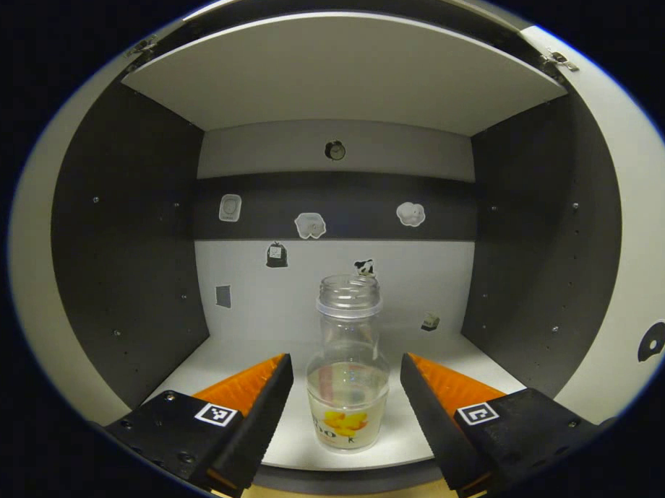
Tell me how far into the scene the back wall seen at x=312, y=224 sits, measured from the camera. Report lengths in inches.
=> 13.8 in.
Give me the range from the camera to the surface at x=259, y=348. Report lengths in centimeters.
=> 35.4 cm.
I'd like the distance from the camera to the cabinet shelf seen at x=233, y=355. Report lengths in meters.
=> 0.324 m.
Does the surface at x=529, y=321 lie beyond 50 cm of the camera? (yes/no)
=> No.
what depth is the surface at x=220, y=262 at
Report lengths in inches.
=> 14.2 in.
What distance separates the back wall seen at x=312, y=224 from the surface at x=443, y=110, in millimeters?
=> 289 mm.
